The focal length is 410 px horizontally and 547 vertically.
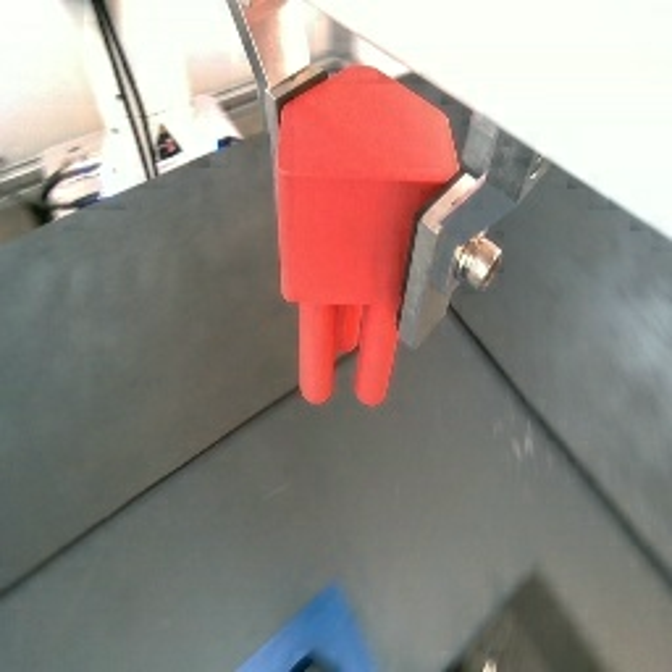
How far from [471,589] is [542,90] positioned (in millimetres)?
384

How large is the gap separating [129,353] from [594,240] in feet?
1.608

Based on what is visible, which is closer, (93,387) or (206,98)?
(93,387)

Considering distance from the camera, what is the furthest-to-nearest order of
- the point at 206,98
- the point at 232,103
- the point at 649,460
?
the point at 232,103 → the point at 206,98 → the point at 649,460

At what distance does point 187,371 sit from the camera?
0.414 metres

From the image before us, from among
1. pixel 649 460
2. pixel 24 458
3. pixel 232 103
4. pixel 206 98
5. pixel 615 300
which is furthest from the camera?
pixel 232 103

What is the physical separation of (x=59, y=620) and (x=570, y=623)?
0.434 meters

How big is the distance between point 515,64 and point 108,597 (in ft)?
1.406

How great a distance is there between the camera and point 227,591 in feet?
1.215

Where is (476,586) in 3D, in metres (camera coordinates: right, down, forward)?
(0.138, 0.172, 0.378)

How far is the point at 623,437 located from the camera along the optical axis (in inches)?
16.13

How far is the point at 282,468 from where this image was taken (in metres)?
0.428

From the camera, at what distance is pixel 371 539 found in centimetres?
39.6

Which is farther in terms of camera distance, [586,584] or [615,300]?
[615,300]

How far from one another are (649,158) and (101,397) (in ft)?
1.372

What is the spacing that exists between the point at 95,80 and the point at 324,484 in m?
0.408

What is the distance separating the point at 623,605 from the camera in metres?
0.374

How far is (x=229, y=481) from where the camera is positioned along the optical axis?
0.420 meters

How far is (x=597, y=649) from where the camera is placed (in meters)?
0.356

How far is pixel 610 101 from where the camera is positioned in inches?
2.38

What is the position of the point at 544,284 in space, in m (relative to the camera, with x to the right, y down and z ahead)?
(0.248, -0.047, 0.468)

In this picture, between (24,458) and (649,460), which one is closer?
(24,458)

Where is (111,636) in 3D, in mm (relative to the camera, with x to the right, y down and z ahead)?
(-187, 193, 351)
